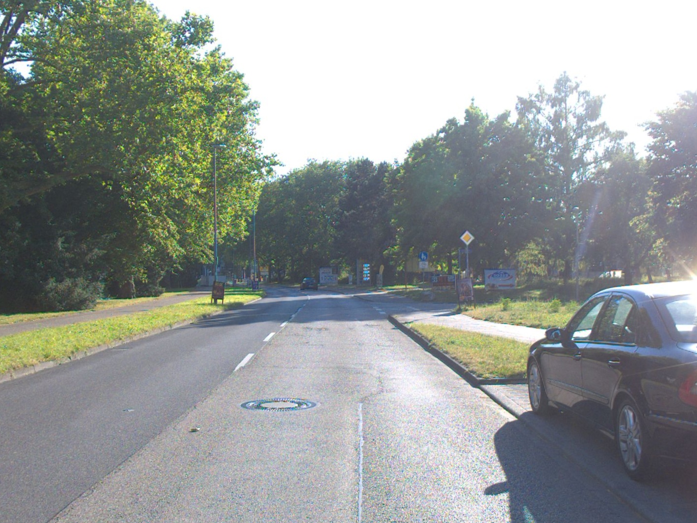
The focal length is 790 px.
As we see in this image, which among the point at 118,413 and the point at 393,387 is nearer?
the point at 118,413

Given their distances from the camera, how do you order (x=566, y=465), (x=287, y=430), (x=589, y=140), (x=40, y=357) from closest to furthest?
(x=566, y=465) < (x=287, y=430) < (x=40, y=357) < (x=589, y=140)

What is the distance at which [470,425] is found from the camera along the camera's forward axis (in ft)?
27.8

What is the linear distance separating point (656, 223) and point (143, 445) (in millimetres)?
27868

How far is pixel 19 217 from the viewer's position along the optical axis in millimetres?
35569

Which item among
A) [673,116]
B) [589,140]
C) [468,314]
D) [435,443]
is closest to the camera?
[435,443]

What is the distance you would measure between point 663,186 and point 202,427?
86.3ft

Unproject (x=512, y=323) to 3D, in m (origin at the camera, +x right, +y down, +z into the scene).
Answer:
(4.90, 1.75, 23.66)

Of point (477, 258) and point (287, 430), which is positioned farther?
point (477, 258)

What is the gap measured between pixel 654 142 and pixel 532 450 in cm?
2890

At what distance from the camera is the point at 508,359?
1331cm

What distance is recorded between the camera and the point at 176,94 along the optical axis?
31.7 meters

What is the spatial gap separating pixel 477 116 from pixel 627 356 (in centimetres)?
5016

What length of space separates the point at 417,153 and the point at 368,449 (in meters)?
51.2

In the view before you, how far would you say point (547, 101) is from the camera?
7215 cm

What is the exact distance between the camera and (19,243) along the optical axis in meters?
34.8

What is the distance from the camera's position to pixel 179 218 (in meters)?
53.2

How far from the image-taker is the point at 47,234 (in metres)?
37.6

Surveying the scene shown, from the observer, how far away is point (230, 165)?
173 ft

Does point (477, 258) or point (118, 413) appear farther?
point (477, 258)

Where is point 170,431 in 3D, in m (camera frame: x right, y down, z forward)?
(-1.80, 1.64, 8.03)

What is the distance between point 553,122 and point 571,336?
209 ft

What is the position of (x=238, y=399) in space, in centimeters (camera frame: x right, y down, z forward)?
(-142, 169, 1017)
